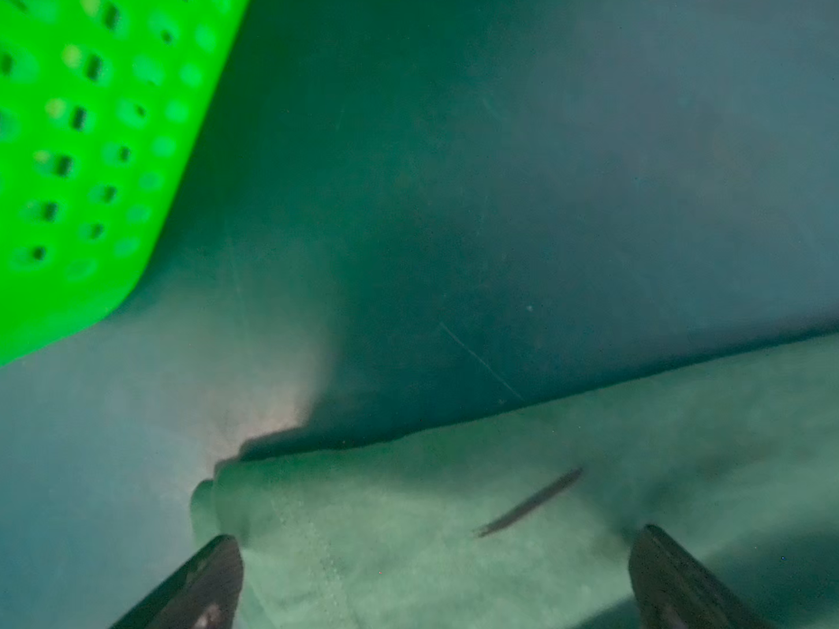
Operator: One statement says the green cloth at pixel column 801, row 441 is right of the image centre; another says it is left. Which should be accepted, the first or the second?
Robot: The first.
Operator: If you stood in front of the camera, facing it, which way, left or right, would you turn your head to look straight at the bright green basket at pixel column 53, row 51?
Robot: Right.
